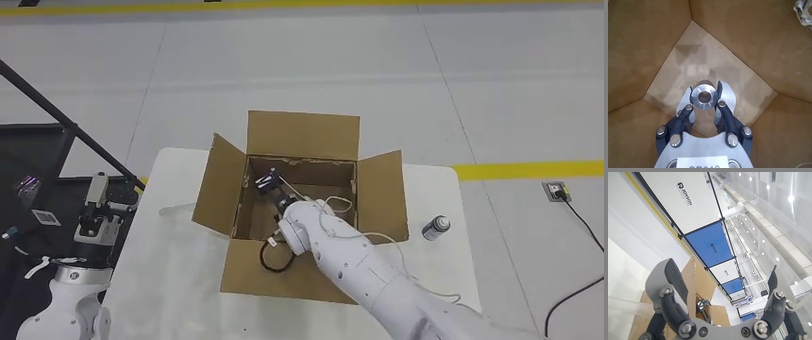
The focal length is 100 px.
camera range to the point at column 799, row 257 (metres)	5.33
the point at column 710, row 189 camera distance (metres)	2.11
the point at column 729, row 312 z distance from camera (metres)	4.42
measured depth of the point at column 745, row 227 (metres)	8.91
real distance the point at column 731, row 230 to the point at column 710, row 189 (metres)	6.80
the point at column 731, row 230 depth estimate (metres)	8.60
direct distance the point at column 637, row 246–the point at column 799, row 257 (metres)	7.50
